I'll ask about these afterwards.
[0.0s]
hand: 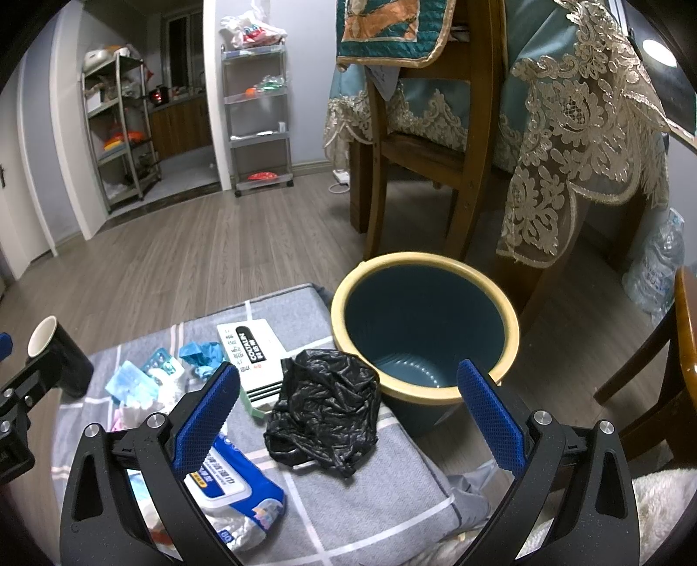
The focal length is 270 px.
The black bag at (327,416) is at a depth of 0.23 m.
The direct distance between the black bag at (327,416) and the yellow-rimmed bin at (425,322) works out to 0.32 m.
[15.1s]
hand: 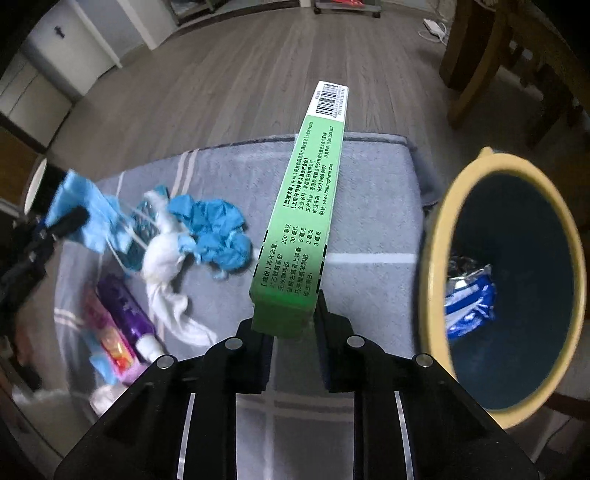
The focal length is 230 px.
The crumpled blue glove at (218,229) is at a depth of 0.17 m.
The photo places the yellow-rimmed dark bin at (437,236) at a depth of 0.13 m.
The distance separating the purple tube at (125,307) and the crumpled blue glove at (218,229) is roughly 0.13 m.
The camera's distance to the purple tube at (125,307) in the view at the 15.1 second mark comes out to 0.17 m.
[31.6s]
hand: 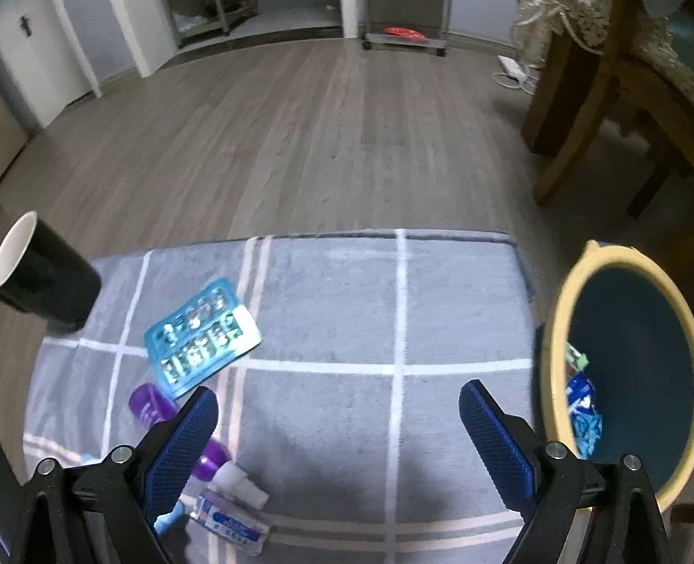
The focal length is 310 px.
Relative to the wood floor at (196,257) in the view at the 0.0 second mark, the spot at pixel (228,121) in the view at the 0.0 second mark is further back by 0.24 m.
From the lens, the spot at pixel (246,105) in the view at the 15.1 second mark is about 0.54 m away.
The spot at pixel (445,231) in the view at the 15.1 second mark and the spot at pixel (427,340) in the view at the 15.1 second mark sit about 0.07 m from each other.
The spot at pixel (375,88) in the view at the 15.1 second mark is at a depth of 0.50 m.
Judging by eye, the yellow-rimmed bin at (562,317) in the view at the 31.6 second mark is 0.19 m from the camera.
